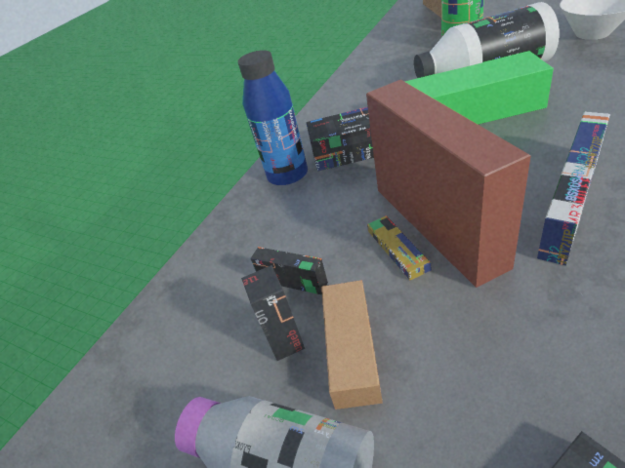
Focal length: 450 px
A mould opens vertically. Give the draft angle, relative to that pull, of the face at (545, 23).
40 deg.

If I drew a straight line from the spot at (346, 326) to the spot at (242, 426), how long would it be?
91 millimetres.

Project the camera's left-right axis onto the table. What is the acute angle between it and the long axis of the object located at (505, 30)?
13 deg.

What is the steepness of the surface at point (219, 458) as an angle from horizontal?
44 deg.

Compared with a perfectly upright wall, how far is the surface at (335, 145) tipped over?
0 deg.

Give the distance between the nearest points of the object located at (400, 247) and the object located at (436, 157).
15 millimetres.

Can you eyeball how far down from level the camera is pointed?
42 deg.

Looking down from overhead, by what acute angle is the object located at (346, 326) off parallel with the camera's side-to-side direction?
88 deg.

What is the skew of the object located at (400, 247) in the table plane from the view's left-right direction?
67 deg.

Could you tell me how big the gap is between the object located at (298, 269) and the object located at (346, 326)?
11 millimetres.

